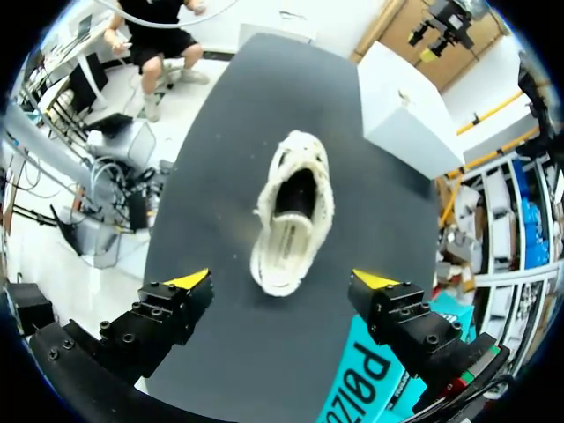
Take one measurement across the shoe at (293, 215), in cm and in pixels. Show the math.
Actual span: about 9.3 cm
Endpoints: (257, 202), (329, 229)
Span in the image = sqrt((329 - 257)^2 + (229 - 202)^2) = 77 px
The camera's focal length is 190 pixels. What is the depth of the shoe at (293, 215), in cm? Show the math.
Depth = focal length * actual span / span in the image = 190 * 9.3 / 77 = 22.9 cm
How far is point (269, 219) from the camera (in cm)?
22.3
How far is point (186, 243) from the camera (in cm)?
26.2
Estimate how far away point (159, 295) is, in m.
0.06
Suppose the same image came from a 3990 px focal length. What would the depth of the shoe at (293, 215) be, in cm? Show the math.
Depth = focal length * actual span / span in the image = 3990 * 9.3 / 77 = 481.9 cm
